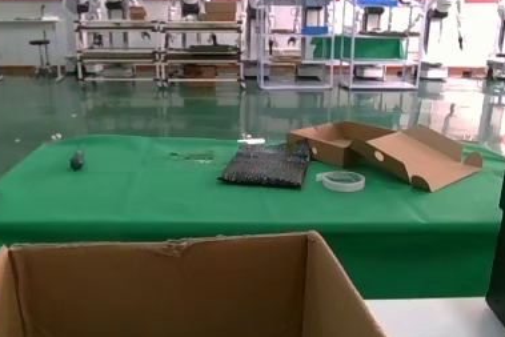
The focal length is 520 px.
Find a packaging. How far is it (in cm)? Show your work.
Position in the image: (421, 156)
Endpoints: (312, 127), (474, 171)
Size in pixels = sqrt((474 - 312)^2 + (171 - 127)^2) = 168 px
True size ≈ 41.0 cm
Distance = focal length * true size / size in pixels = 520 * 41.0 / 168 = 126.9 cm
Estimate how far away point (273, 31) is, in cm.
675.2
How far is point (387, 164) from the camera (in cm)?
113.8
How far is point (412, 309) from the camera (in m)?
0.611
